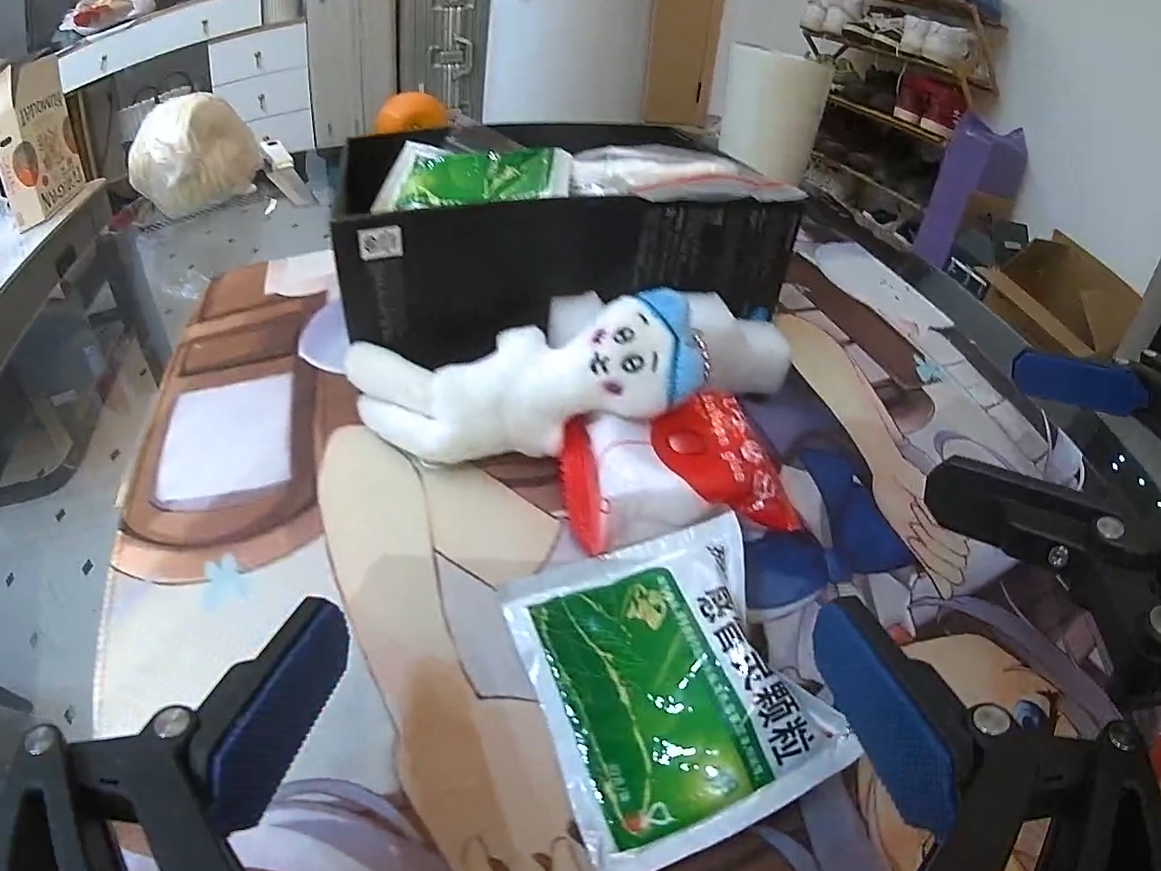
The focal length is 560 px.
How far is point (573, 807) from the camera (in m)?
0.107
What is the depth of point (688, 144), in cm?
25.6
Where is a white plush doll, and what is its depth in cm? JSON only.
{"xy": [639, 357], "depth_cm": 15.8}
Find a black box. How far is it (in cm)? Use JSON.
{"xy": [432, 284], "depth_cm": 17.1}
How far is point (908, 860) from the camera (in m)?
0.093
